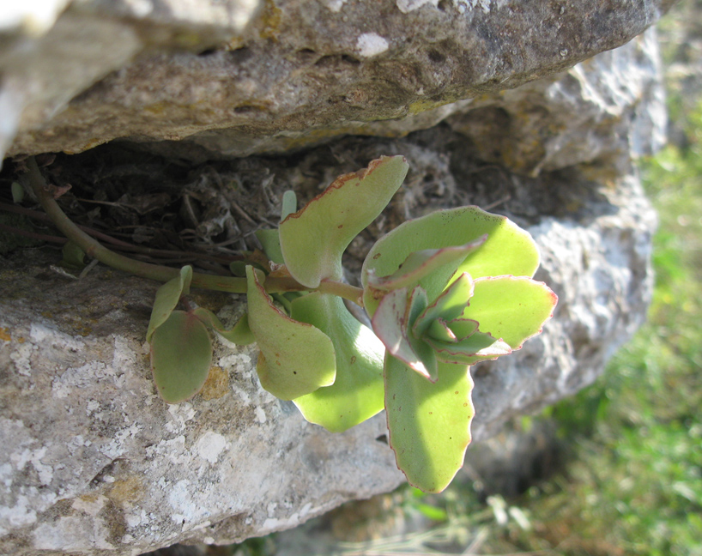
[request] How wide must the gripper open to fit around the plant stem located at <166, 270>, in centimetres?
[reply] 0.5 cm
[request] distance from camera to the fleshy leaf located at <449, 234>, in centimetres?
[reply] 21.5 cm
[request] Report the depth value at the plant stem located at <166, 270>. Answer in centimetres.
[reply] 22.4 cm
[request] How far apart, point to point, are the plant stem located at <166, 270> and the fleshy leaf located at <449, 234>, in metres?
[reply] 0.083 m
